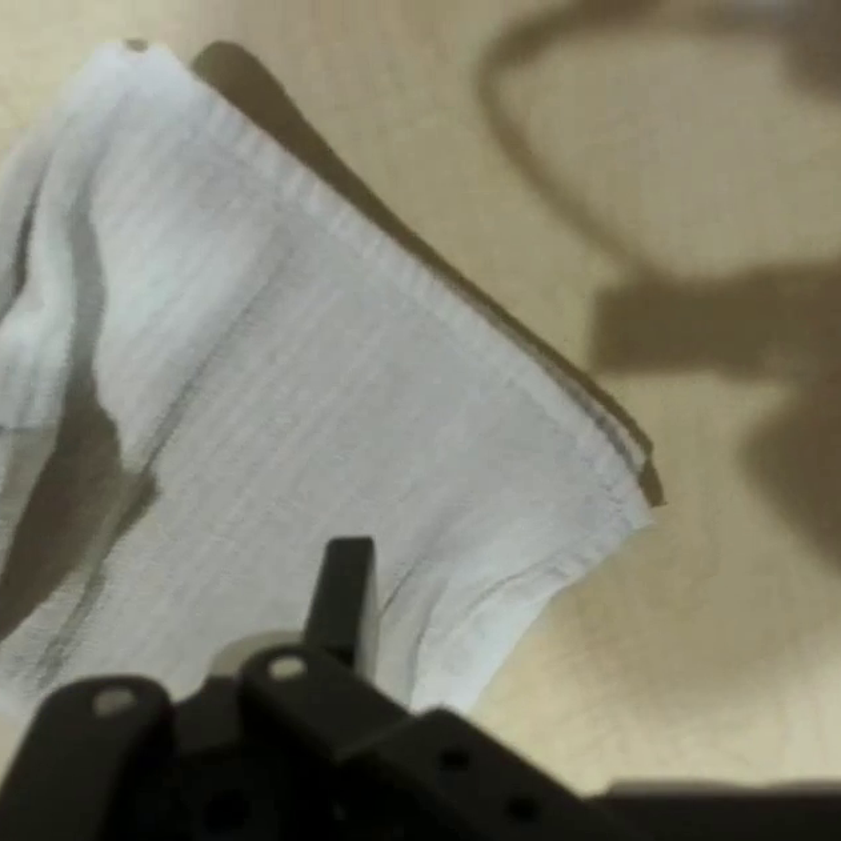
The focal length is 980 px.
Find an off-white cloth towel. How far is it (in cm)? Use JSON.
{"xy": [199, 391], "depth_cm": 29.9}
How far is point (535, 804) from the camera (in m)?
0.086
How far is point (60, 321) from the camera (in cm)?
27.1
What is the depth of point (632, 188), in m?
0.324
